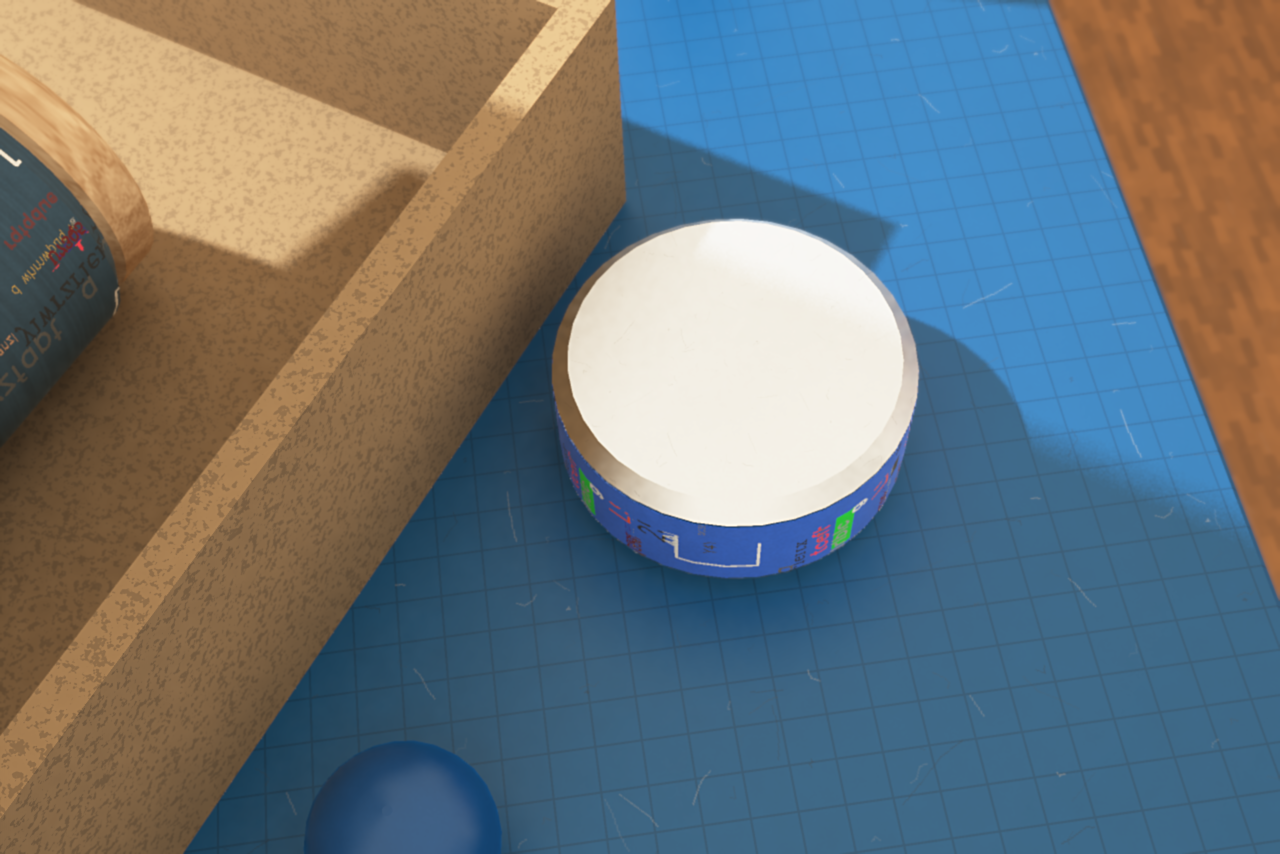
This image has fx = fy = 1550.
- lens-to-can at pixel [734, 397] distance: 35.1 centimetres
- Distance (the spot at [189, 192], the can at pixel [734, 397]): 17.4 centimetres
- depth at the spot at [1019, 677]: 35.2 centimetres
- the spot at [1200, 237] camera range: 152.0 centimetres
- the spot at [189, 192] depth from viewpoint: 42.8 centimetres
